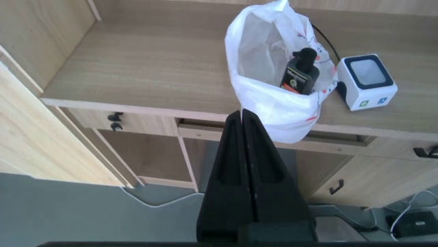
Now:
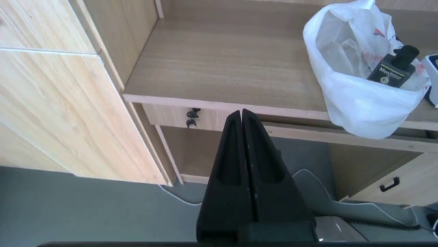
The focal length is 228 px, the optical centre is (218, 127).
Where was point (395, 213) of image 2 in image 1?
[355, 215]
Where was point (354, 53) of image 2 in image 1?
[282, 54]
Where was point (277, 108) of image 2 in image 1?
[190, 111]
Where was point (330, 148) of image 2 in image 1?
[295, 150]
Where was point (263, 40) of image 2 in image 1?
[195, 43]
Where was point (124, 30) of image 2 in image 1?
[40, 34]
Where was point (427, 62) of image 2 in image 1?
[342, 65]
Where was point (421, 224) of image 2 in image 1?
[379, 226]
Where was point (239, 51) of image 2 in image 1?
[167, 53]
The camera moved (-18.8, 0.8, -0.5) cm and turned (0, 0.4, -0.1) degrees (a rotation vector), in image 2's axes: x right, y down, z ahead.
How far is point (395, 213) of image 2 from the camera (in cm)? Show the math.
In image 1: (355, 215)
Lens distortion: small
With the camera's turn undone = (355, 215) rotated by (0, -0.4, 0.1) degrees = (353, 215)
Parallax in x = 353 - 395 = -42 px
Pixels from centre = 353 - 218 = 135 px
Depth = (focal length * move right - pixels from centre * move ahead) / parallax = (228 * (-18.8) - 135 * (-0.5)) / (-42) = (-4286.4 - (-67.5)) / (-42) = -4218.9 / (-42) = 100.4 cm
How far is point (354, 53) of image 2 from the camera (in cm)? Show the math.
In image 1: (282, 54)
Lens distortion: small
With the camera's turn undone = (282, 54) rotated by (0, -0.4, 0.1) degrees = (280, 54)
Parallax in x = 280 - 354 = -74 px
Pixels from centre = 280 - 218 = 62 px
Depth = (focal length * move right - pixels from centre * move ahead) / parallax = (228 * (-18.8) - 62 * (-0.5)) / (-74) = (-4286.4 - (-31)) / (-74) = -4255.4 / (-74) = 57.5 cm
